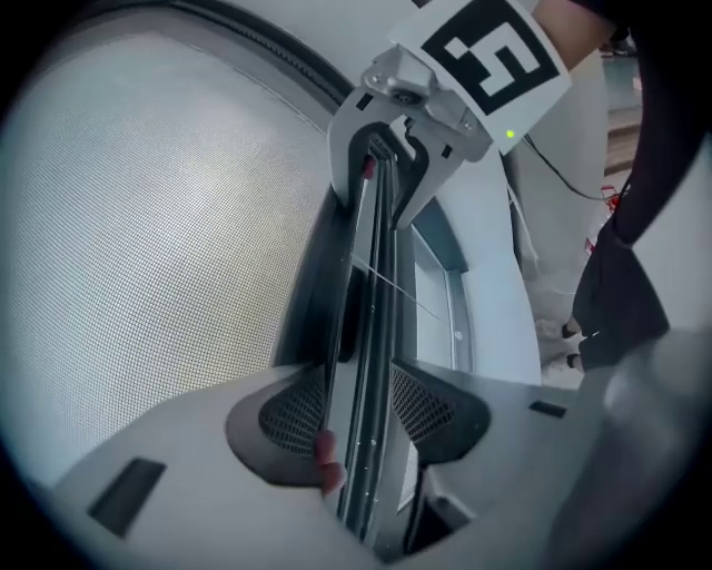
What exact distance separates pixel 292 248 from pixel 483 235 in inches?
28.98

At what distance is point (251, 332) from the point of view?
0.470 feet

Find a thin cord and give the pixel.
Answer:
[393,284]

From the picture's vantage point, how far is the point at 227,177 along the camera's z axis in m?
0.150

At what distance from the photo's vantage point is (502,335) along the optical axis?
57.9 cm

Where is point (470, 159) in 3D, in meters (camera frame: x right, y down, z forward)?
(0.091, -0.099, 0.102)

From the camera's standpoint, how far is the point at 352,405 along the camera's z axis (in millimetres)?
153

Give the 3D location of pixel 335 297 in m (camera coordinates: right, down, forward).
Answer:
(-0.017, 0.012, 0.128)

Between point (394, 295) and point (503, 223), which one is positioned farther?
point (503, 223)

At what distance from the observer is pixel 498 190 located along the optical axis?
41.3cm

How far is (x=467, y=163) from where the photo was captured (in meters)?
0.376

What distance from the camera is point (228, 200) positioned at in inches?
5.86

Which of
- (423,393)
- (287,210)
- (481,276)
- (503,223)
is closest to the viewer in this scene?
(423,393)

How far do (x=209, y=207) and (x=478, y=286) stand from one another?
3.221 ft

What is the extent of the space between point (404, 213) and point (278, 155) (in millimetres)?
222

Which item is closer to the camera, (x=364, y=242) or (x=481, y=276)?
(x=364, y=242)

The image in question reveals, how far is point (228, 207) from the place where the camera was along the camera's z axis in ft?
0.487

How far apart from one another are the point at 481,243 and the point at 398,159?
0.518 m
